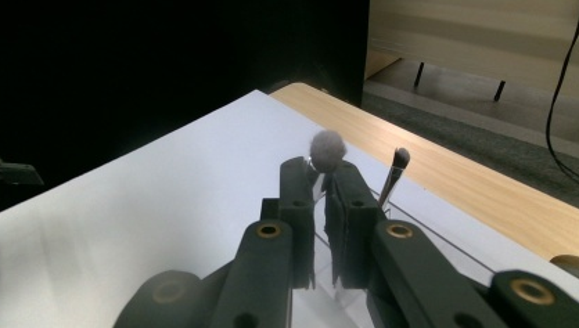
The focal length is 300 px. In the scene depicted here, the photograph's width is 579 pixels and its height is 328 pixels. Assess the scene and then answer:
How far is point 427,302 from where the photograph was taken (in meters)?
0.05

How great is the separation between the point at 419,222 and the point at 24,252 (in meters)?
0.49

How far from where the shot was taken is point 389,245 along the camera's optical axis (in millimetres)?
63

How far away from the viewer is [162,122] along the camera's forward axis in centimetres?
85.8

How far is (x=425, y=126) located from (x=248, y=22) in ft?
3.42

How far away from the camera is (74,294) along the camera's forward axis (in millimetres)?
330

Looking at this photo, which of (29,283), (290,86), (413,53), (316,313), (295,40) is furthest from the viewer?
(413,53)

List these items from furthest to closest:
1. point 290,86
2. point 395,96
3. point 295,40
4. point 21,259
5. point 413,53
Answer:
1. point 395,96
2. point 413,53
3. point 295,40
4. point 290,86
5. point 21,259

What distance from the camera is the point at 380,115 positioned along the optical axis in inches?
64.79

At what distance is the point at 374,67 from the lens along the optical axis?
1.90 meters

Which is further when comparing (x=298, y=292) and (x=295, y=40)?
(x=295, y=40)

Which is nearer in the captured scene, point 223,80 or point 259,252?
point 259,252

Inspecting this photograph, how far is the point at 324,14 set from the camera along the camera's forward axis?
106.7 cm

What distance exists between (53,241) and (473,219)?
20.26 inches

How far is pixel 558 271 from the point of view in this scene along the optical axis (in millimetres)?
263

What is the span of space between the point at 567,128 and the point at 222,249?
5.390 ft

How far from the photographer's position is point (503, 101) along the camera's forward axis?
5.031 feet

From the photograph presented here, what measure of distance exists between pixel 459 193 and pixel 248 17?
2.504ft

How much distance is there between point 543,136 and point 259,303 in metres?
1.70

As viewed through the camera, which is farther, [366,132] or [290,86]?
[290,86]

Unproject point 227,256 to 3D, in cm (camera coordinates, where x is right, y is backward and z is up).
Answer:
(-6.8, -33.4, -10.3)

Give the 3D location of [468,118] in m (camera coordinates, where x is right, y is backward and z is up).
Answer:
(0.893, -1.491, 0.228)

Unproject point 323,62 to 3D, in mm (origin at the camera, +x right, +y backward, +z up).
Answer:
(132, -1173, 395)
